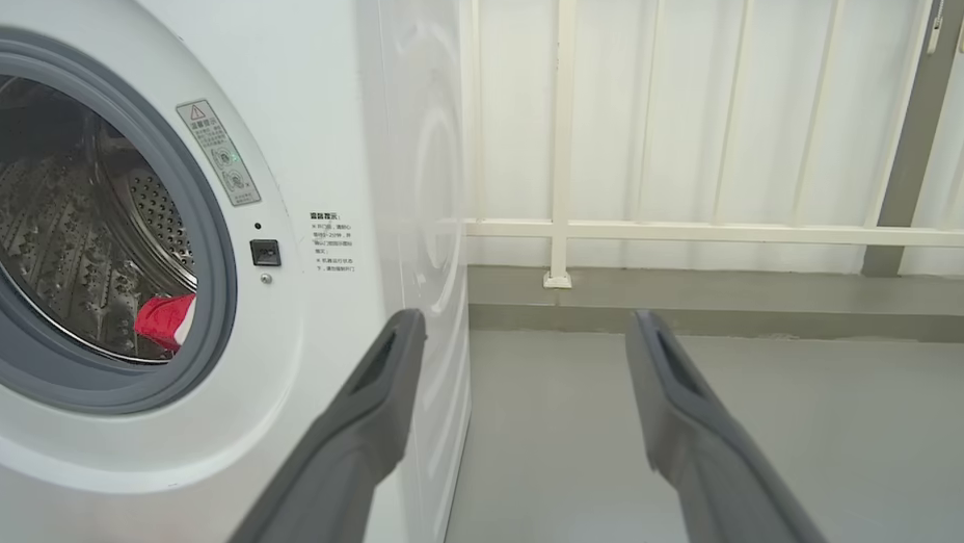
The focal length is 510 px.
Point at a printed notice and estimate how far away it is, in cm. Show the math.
Position in the image: (330, 230)
Endpoints: (330, 212), (335, 272)
Size in pixels = sqrt((335 - 330)^2 + (272 - 212)^2) = 60 px
Real size ≈ 4.6 cm
Distance = focal length * real size / size in pixels = 510 * 4.6 / 60 = 39.1 cm
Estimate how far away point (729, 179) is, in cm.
129.0
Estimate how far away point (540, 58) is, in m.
1.274
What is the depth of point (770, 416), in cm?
97.2
